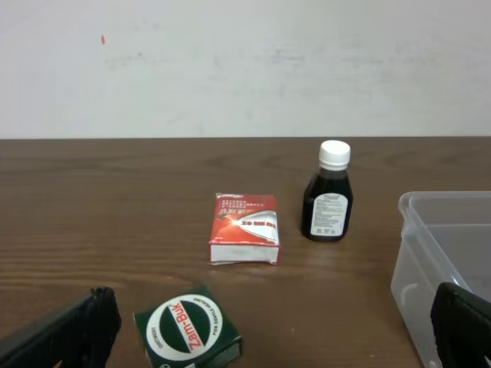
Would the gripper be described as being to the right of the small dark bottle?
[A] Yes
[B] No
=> [B] No
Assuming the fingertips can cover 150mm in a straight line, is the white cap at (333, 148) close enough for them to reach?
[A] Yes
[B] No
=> [B] No
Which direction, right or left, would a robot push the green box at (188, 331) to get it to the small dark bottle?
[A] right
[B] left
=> [A] right
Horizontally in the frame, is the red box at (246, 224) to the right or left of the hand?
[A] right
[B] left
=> [B] left
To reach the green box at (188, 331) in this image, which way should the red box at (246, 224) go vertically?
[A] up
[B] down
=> [B] down
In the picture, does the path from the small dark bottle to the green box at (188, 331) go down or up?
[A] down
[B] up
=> [A] down
